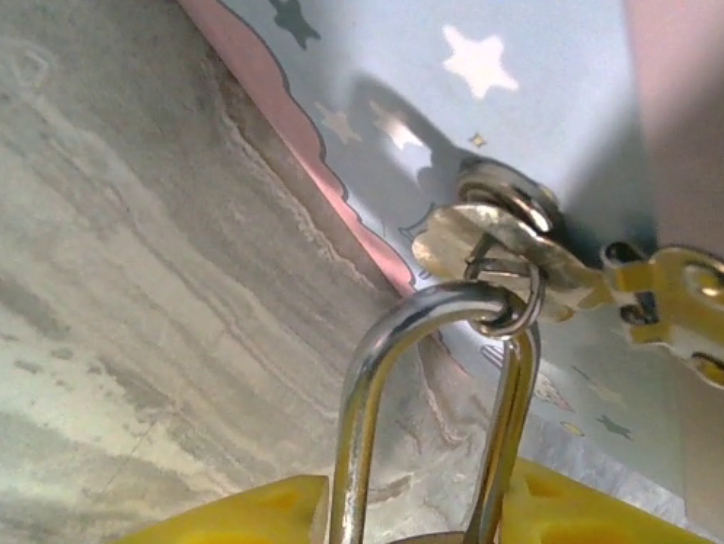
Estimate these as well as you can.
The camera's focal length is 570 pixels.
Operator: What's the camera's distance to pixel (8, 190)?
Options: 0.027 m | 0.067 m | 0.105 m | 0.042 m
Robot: 0.067 m
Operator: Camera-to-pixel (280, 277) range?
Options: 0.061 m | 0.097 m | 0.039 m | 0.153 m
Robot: 0.097 m
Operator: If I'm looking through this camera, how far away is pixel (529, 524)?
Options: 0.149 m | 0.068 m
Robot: 0.068 m
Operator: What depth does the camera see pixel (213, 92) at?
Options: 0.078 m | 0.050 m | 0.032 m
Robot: 0.078 m
